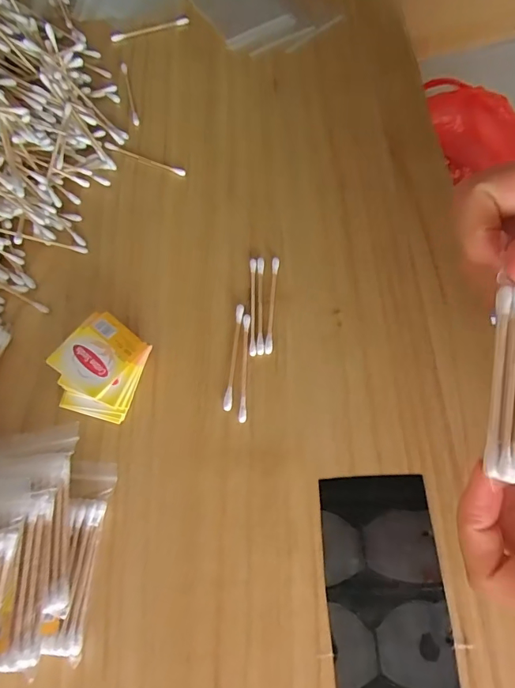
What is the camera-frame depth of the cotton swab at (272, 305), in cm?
30.8
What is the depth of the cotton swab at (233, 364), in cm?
29.3
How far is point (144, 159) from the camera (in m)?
0.36
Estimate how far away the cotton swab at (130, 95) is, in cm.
38.7
